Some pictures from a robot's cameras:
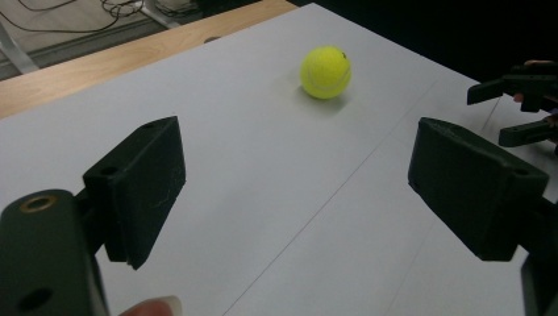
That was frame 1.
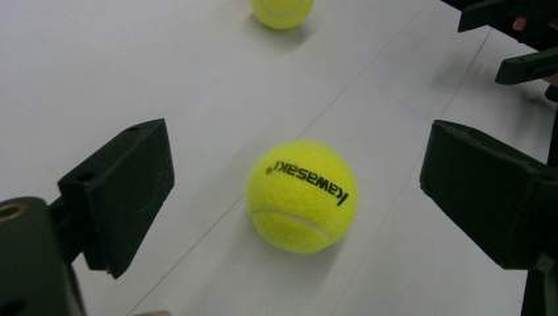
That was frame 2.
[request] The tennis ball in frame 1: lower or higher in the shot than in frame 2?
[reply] Higher.
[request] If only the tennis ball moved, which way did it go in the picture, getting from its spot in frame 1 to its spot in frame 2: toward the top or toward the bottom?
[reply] Toward the bottom.
